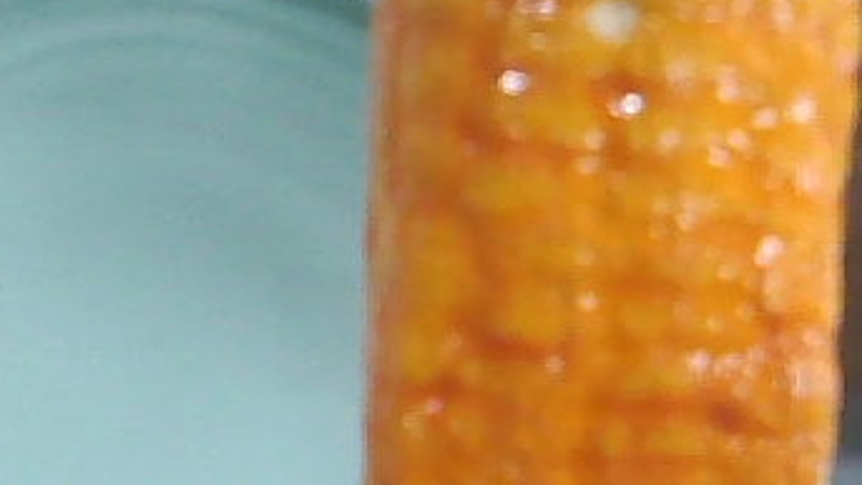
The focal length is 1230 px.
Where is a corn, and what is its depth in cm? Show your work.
Position in the image: (621, 11)
Opposite edges: (373, 355), (835, 372)
Span in the image = sqrt((835 - 373)^2 + (372 - 355)^2) = 462 px
Actual span: about 3.2 cm
Depth = focal length * actual span / span in the image = 1230 * 3.2 / 462 = 8.5 cm
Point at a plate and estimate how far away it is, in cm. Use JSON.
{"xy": [56, 144], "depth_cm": 22.8}
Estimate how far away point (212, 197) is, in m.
0.224
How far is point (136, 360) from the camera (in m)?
0.230
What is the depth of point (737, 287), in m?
0.080
